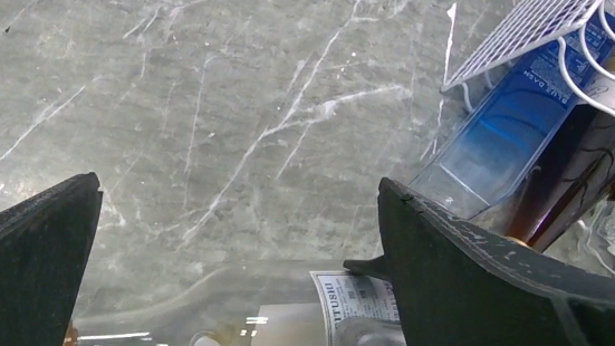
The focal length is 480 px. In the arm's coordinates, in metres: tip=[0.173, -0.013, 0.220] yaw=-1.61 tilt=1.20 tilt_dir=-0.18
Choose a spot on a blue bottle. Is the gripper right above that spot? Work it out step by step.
Blue bottle: pixel (480, 166)
Spot straight below the gripper: (139, 235)
Error right in the picture ≈ 0.240 m
Error up in the picture ≈ 0.056 m
Picture right, in the arm's axes = (cos(yaw), sin(yaw)) = (cos(-1.61), sin(-1.61)) = (-0.039, -0.999)
Picture up, in the arm's axes = (-sin(yaw), cos(yaw)) = (0.999, -0.039)
Move = error right * picture right + error up * picture up = 0.240 * (-0.039, -0.999) + 0.056 * (0.999, -0.039) = (0.047, -0.242) m
New position = tip + move = (0.173, -0.013) + (0.047, -0.242) = (0.220, -0.255) m
Length of the move = sqrt(0.047^2 + (-0.242)^2) = 0.247 m
Lined up (within 0.02 m)? 0.247 >= 0.02, so no
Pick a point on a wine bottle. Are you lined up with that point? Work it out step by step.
Wine bottle: pixel (583, 161)
Spot straight below the gripper: (139, 235)
Error right in the picture ≈ 0.368 m
Error up in the picture ≈ 0.074 m
Picture right, in the arm's axes = (cos(yaw), sin(yaw)) = (cos(-1.61), sin(-1.61)) = (-0.039, -0.999)
Picture up, in the arm's axes = (-sin(yaw), cos(yaw)) = (0.999, -0.039)
Move = error right * picture right + error up * picture up = 0.368 * (-0.039, -0.999) + 0.074 * (0.999, -0.039) = (0.060, -0.371) m
New position = tip + move = (0.173, -0.013) + (0.060, -0.371) = (0.233, -0.384) m
Length of the move = sqrt(0.060^2 + (-0.371)^2) = 0.376 m
Lined up (within 0.02 m)? 0.376 >= 0.02, so no
